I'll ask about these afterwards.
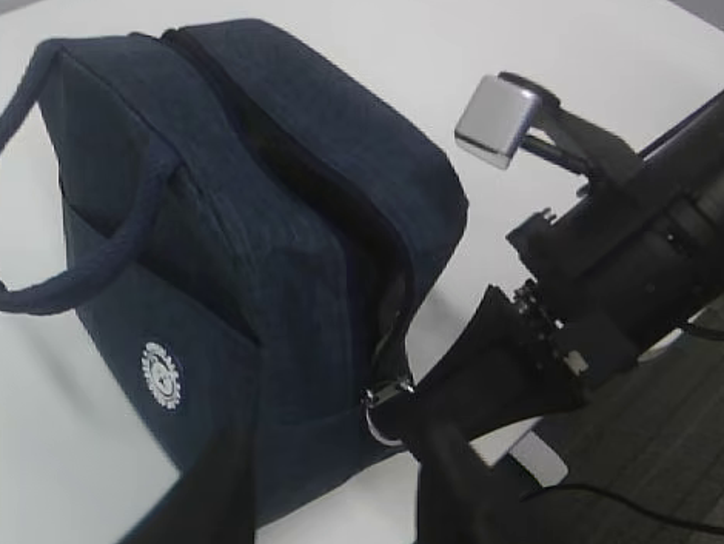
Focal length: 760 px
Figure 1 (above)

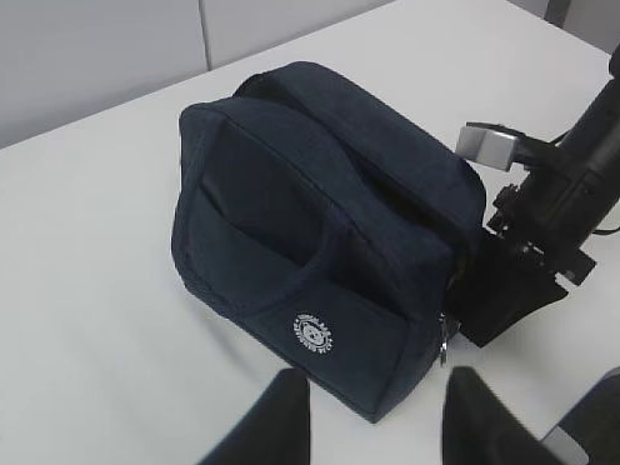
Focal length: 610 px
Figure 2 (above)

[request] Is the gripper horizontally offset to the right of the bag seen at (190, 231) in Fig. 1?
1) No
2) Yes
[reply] 2)
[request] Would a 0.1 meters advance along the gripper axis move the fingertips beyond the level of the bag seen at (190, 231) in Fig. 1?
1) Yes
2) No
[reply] 2)
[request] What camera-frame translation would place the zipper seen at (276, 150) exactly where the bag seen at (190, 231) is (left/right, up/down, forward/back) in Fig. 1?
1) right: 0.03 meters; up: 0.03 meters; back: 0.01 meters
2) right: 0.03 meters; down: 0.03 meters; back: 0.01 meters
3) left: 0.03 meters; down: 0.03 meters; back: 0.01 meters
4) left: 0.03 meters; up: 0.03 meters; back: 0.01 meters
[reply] 3)
